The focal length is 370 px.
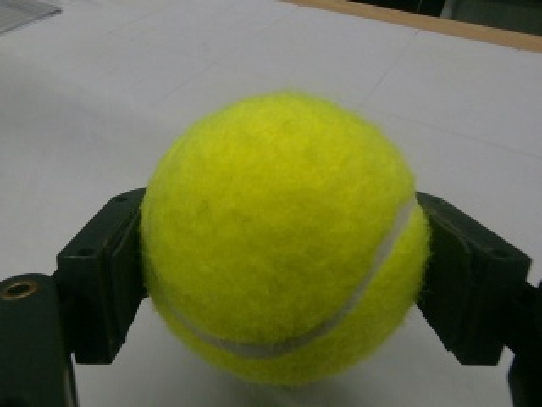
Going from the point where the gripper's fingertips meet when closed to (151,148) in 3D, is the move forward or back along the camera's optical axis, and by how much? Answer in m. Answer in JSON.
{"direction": "forward", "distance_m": 0.099}

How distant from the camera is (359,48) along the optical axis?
1.031ft

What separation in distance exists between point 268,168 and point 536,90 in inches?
12.01

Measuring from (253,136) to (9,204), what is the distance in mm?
178

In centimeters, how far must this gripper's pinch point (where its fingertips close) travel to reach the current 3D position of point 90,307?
6.0

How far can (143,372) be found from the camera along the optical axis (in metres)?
0.13

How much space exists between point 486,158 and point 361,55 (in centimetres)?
13.7

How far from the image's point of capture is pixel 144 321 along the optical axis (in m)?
0.14

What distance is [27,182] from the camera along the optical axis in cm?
18.7

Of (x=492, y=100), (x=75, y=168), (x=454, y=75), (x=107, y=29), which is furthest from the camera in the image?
(x=107, y=29)

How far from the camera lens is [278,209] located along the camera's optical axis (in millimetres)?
49

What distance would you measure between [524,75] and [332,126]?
1.017 ft

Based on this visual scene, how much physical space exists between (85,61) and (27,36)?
81 mm

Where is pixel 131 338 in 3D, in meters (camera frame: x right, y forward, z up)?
(-0.053, 0.135, -0.051)

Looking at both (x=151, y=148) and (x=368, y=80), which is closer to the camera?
(x=151, y=148)

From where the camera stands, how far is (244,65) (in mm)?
285

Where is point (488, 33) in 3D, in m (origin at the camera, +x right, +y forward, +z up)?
(0.205, 0.363, 0.161)

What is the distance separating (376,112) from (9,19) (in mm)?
345

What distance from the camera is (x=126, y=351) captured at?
5.16 inches

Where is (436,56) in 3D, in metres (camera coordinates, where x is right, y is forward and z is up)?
(0.134, 0.310, 0.120)

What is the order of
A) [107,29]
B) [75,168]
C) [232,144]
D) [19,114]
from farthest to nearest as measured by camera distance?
[107,29]
[19,114]
[75,168]
[232,144]

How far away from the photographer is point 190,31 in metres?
0.33

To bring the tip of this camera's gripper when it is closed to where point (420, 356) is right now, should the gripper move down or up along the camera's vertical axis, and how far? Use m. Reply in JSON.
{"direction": "down", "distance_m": 0.050}

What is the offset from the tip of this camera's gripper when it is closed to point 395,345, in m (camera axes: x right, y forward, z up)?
(0.046, 0.028, -0.046)

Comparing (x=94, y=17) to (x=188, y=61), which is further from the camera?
(x=94, y=17)

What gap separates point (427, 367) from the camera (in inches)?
5.37

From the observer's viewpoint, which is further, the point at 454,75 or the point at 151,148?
the point at 454,75
